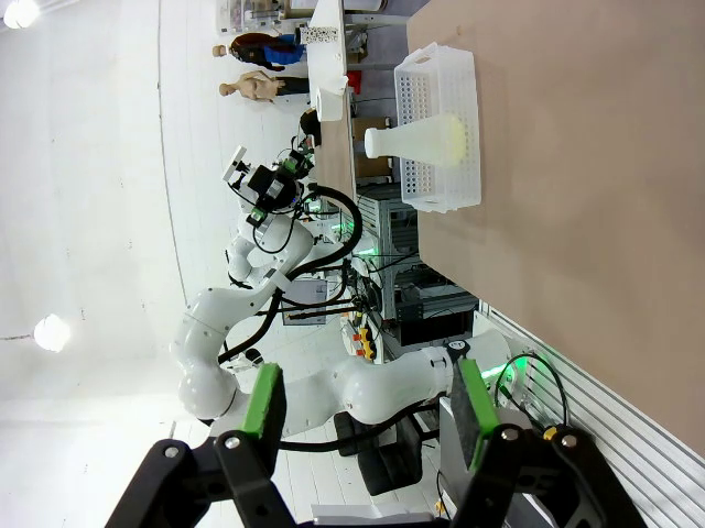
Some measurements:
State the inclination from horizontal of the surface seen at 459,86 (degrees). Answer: 83
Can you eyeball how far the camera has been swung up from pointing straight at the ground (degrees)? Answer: 78
